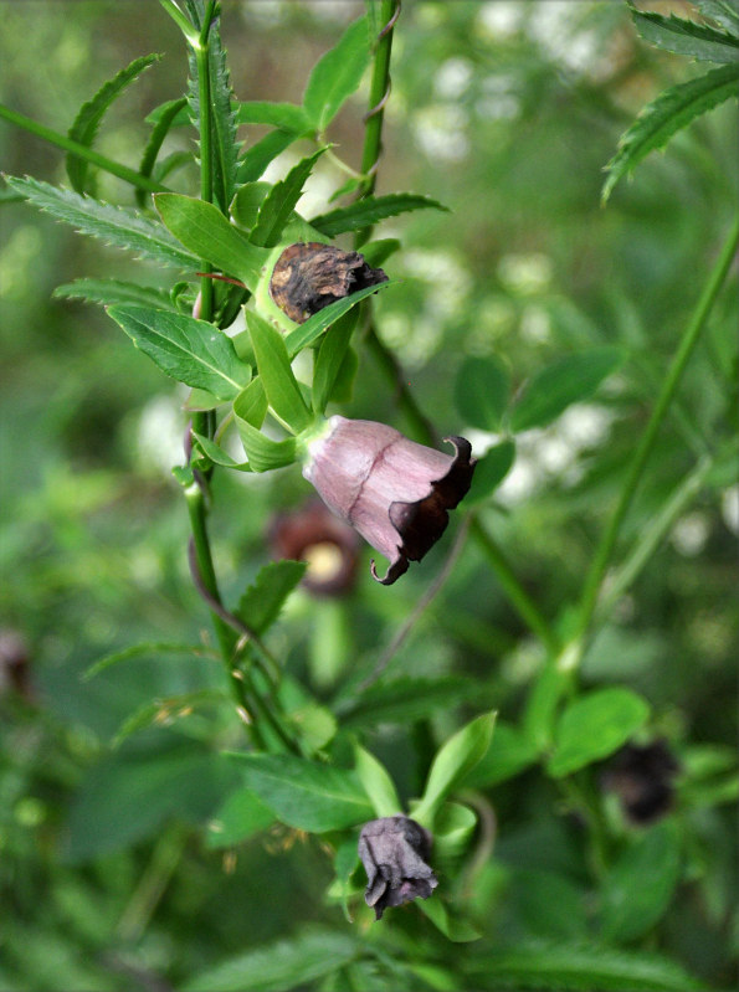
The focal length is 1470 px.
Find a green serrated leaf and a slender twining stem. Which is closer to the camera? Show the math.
Green serrated leaf: pixel (106, 224), depth ≈ 28.1 cm
Slender twining stem: pixel (419, 607), depth ≈ 36.6 cm
Depths: 28.1 < 36.6
Closer: green serrated leaf
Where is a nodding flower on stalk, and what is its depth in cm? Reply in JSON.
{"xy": [388, 487], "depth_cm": 26.4}
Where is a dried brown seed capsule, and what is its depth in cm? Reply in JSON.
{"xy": [318, 278], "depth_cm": 26.7}
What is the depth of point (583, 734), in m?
0.40
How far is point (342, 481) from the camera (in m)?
0.27
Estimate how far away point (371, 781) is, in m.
0.33
